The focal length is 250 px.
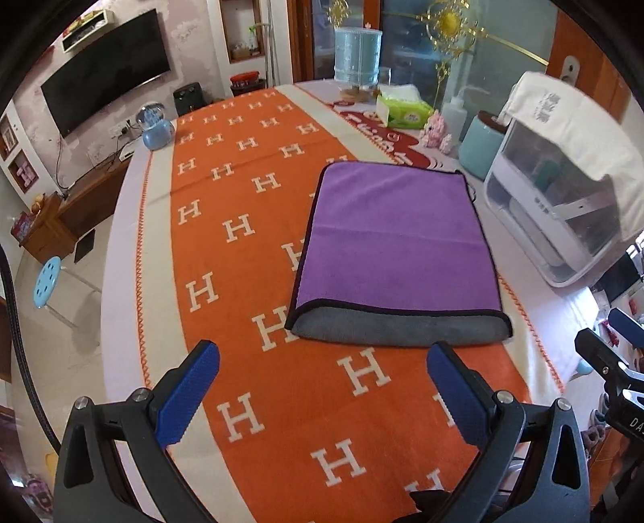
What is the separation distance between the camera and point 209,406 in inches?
9.27

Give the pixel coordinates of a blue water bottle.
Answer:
[357,56]

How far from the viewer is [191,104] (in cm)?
131.0

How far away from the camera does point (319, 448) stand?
21.4 cm

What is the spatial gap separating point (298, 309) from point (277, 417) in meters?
0.12

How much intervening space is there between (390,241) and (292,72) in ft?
5.26

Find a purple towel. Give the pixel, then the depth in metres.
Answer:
(394,241), 0.341 metres

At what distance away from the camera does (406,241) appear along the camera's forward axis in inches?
13.39

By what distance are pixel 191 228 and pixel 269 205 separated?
139 millimetres

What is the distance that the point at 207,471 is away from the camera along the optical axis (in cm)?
19.2

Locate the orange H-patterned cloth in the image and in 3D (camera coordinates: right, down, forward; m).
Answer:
(250, 249), at (-0.101, -0.034, 0.346)

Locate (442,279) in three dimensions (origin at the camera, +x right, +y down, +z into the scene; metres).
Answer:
(0.166, 0.010, 0.308)

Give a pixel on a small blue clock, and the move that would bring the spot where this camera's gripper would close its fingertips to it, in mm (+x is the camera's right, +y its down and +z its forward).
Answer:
(155, 124), offset (-470, -456, 364)

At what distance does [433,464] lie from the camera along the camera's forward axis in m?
0.19

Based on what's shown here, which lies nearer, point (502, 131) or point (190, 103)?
point (502, 131)

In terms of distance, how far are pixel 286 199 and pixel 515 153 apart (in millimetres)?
405

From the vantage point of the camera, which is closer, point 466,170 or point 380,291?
point 380,291

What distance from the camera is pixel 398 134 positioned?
51.9cm

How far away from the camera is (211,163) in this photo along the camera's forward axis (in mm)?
468

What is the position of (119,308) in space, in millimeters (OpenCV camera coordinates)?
(-323, 58, 298)

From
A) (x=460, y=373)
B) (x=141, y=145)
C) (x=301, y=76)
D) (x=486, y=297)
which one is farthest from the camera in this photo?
(x=301, y=76)
